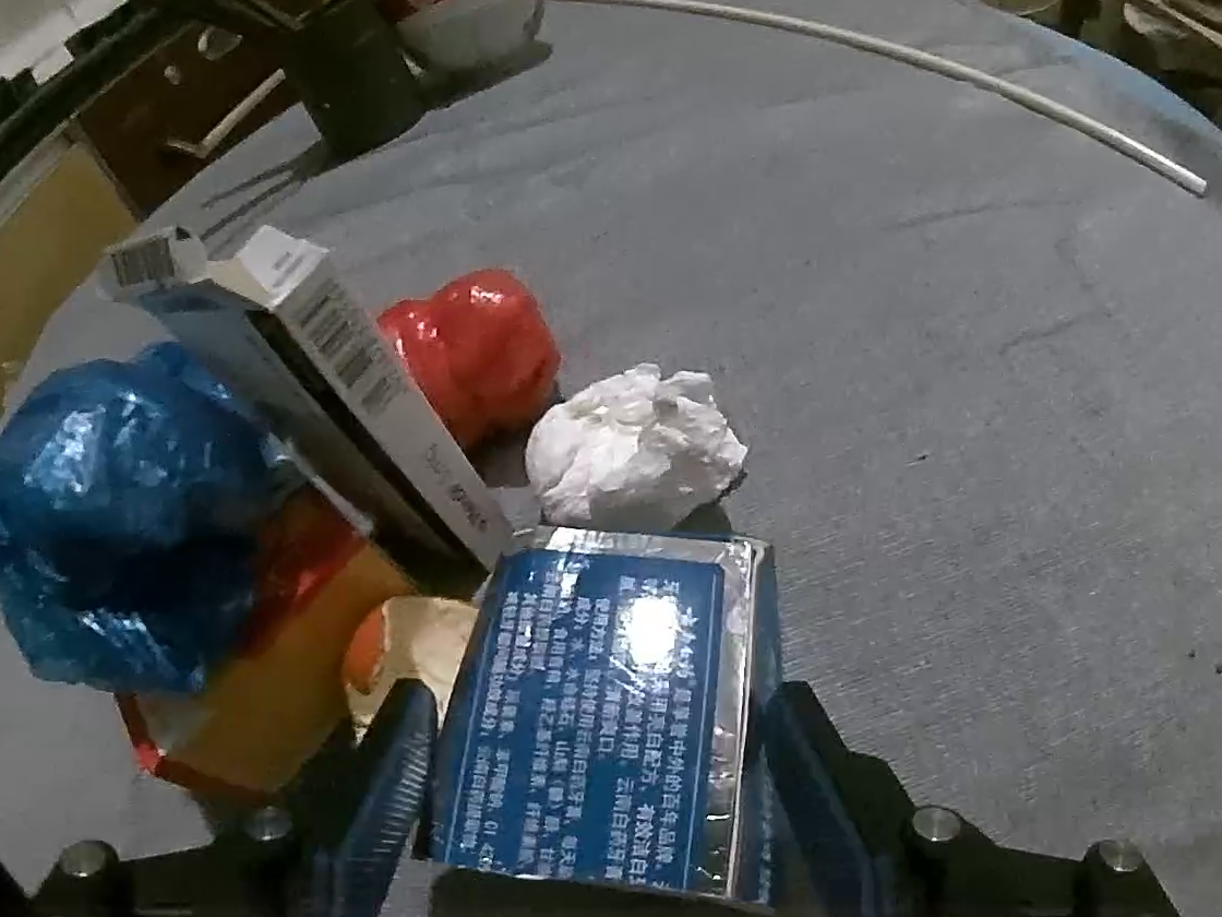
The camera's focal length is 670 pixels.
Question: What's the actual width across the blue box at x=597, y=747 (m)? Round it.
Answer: Approx. 0.05 metres

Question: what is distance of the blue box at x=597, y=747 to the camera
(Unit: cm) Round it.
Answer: Approx. 10 centimetres

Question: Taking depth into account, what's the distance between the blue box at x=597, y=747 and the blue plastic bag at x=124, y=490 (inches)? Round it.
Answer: Approx. 4 inches

